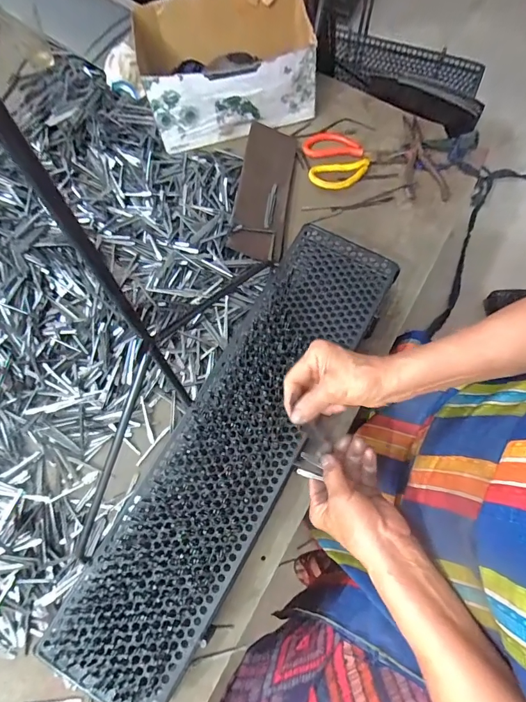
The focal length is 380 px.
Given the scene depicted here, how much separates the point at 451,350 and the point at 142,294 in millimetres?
429

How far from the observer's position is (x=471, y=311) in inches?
44.86

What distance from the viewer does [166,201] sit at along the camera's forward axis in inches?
26.56

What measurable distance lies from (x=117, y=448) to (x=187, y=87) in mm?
572

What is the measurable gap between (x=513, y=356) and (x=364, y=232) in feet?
1.17

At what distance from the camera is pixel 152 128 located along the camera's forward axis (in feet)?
2.52

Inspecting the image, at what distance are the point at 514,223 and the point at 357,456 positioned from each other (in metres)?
1.27

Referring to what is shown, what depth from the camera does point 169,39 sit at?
2.616 ft

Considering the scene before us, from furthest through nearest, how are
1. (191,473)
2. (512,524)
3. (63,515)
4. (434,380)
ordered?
(63,515) > (191,473) > (434,380) > (512,524)

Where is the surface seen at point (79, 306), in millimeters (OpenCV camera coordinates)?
(-282, -55, 608)

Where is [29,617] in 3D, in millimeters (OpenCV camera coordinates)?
(-275, 318, 401)

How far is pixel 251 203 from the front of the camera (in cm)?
66.7

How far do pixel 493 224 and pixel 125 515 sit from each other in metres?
1.40

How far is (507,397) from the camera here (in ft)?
1.15

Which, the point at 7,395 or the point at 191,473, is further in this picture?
the point at 7,395

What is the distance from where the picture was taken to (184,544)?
38.2 cm

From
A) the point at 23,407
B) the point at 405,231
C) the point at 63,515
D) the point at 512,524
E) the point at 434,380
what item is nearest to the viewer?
the point at 512,524

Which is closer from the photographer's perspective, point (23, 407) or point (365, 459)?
point (365, 459)

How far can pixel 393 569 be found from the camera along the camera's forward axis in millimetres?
297

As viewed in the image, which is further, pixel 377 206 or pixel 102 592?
pixel 377 206

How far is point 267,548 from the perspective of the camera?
1.427 feet

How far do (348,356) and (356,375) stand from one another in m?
0.02

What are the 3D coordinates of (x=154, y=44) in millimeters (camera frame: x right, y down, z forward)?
(-191, -523, 787)
